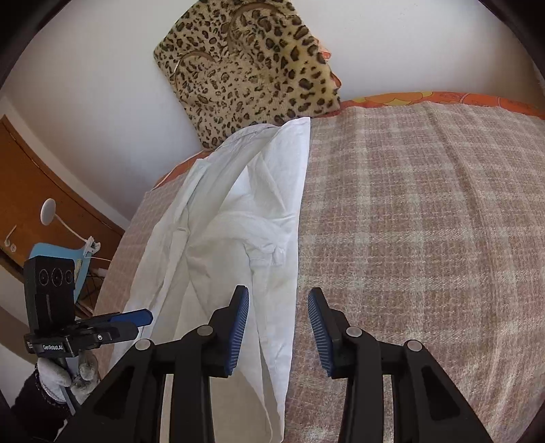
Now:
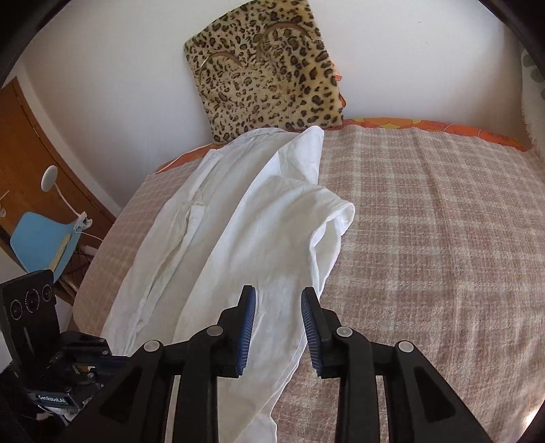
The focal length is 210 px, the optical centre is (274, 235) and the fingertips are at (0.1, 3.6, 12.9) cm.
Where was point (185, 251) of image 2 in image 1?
[173, 276]
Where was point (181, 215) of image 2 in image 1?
[167, 240]
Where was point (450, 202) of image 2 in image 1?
[489, 205]
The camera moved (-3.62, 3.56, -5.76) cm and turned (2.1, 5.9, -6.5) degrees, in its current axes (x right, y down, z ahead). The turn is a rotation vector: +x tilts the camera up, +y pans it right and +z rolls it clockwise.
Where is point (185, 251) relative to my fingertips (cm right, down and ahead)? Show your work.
Same point in image 1: (173, 276)
Lens distortion: too large to triangulate
Depth: about 27.4 cm
Right of the camera: about -12.5 cm
Down from the camera: about 2.3 cm
Offset = (right, down, depth) - fingertips = (-12.5, 2.3, 27.4) - (0.1, 3.6, 12.9) = (-12.6, -1.3, 14.5) cm
Between the fingers? no
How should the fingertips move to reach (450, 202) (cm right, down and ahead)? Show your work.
Same point in image 1: (489, 205)
Lens distortion: too large to triangulate
Depth: about 17.9 cm
Right of the camera: about 20.7 cm
Down from the camera: about -3.8 cm
Offset = (right, down, depth) - fingertips = (20.7, -3.8, 17.9) - (0.1, 3.6, 12.9) = (20.6, -7.4, 5.0) cm
Between the fingers? no
